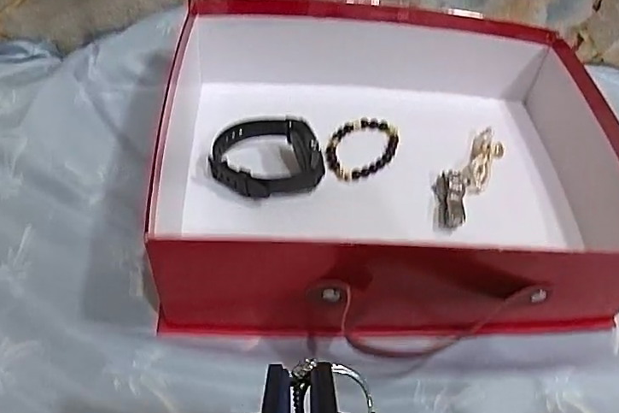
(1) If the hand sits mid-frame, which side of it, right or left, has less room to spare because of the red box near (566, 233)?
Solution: Right.
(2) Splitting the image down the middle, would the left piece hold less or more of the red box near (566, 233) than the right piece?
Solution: Less.
